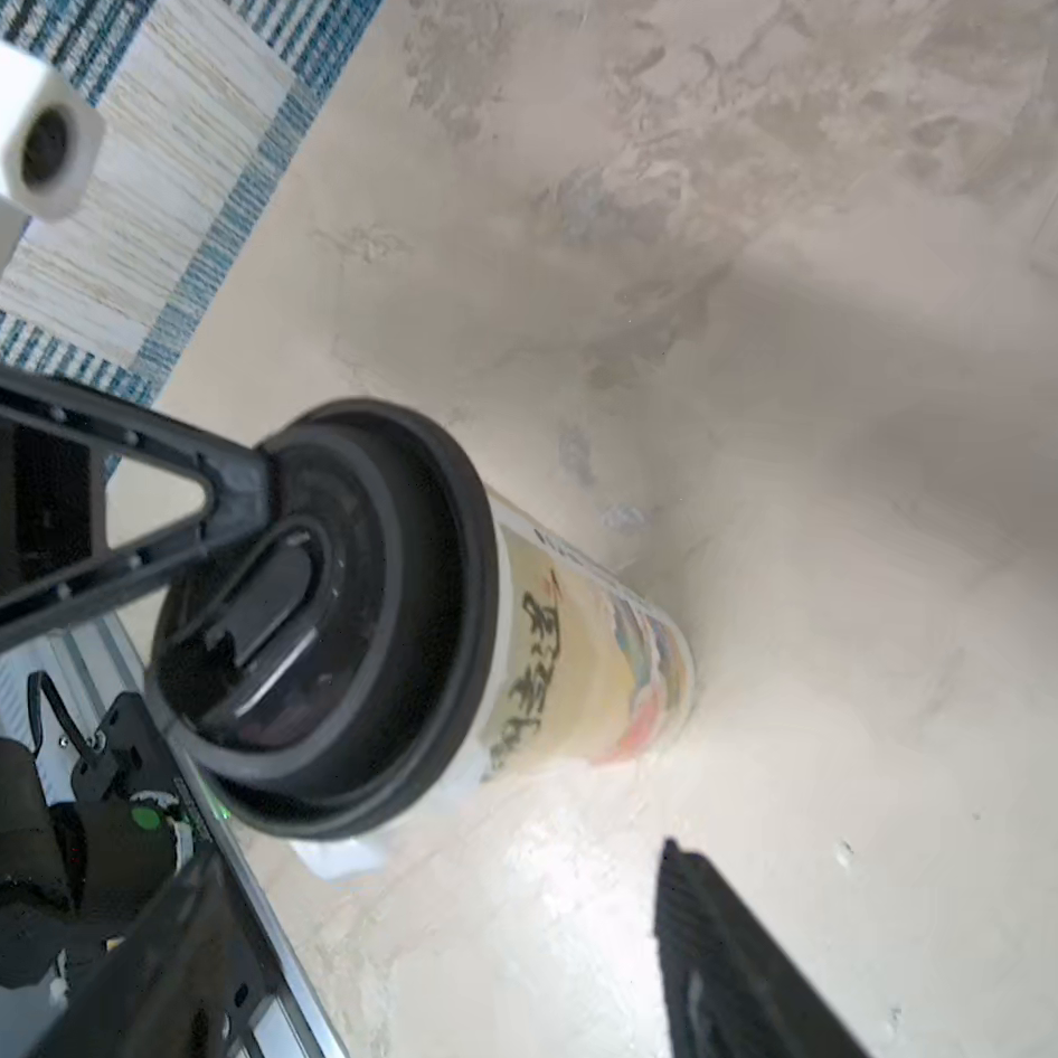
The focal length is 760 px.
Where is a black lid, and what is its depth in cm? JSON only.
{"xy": [319, 649], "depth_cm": 15.1}
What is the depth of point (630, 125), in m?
0.379
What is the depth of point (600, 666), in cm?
20.6
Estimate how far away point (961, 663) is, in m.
0.244
